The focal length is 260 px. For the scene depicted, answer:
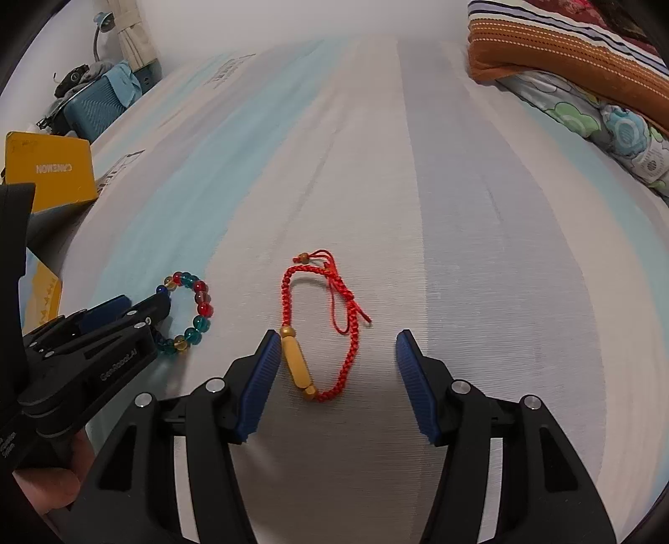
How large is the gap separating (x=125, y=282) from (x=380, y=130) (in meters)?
0.315

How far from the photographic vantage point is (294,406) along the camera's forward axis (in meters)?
0.117

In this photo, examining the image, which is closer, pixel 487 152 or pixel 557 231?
pixel 557 231

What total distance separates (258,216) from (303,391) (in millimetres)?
139

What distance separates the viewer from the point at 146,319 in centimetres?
11.8

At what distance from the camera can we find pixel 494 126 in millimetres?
291

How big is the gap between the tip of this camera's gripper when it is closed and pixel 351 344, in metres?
0.006

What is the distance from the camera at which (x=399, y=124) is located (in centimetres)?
28.2

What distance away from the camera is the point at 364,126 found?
0.917 ft

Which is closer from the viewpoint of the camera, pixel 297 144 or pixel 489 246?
pixel 489 246

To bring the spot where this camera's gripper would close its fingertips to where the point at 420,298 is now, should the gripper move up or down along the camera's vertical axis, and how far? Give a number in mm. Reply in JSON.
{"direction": "up", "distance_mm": 21}

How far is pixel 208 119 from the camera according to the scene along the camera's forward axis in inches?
14.20

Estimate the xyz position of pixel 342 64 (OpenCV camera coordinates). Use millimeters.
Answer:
(3, -500, 470)

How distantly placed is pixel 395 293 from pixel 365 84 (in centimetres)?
42.7

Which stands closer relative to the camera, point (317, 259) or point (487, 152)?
point (317, 259)

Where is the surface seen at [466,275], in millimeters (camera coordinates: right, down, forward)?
(81, 2, 153)

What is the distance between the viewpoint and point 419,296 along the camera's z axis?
14.8cm

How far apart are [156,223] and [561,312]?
0.359m

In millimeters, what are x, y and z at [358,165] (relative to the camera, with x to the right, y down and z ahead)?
(16, -100, 227)

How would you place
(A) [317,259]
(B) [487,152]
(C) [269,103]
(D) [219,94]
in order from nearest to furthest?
(A) [317,259] < (B) [487,152] < (C) [269,103] < (D) [219,94]

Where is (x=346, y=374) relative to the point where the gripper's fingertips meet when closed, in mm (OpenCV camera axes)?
(2, 14, -8)

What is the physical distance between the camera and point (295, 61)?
0.524 m

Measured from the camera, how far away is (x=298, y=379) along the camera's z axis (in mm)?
120

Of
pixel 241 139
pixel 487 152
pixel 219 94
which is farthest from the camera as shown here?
pixel 219 94

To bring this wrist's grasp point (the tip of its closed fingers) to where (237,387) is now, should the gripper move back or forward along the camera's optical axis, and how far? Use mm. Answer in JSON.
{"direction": "back", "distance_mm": 56}

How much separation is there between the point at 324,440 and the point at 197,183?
26.9 cm

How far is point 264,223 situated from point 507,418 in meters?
0.192
